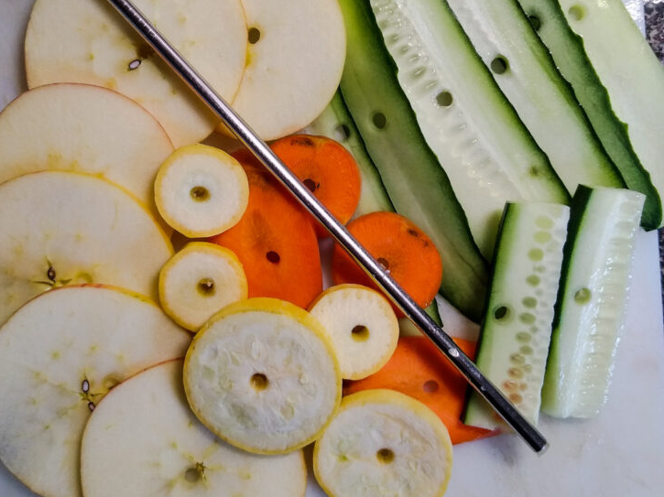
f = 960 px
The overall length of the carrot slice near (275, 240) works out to 0.052 m.
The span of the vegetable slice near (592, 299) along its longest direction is 0.071 m.
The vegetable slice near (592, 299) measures 0.021 m across.
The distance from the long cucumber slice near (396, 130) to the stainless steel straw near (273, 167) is 0.043 m.
